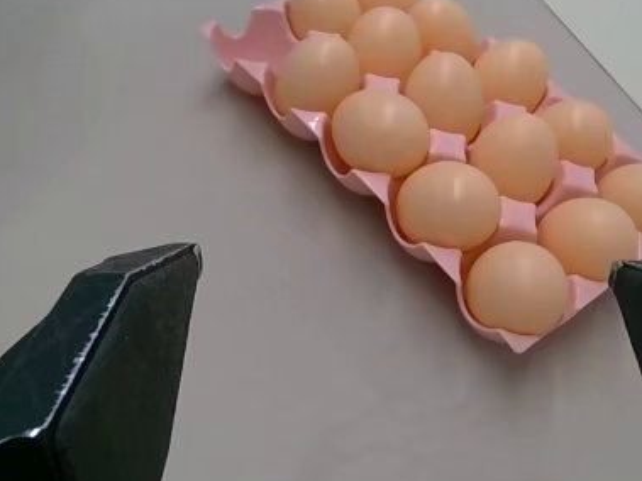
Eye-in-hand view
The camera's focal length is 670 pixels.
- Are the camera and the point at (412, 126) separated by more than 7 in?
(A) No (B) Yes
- B
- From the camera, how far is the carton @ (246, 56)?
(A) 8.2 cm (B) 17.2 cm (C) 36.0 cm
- C
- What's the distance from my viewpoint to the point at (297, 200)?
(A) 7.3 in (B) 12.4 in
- B
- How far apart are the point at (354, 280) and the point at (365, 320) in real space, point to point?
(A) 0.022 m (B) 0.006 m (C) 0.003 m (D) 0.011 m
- A
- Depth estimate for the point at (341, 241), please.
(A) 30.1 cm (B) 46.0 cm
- A
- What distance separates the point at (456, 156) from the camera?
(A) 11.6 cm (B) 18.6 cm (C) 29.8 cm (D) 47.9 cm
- C
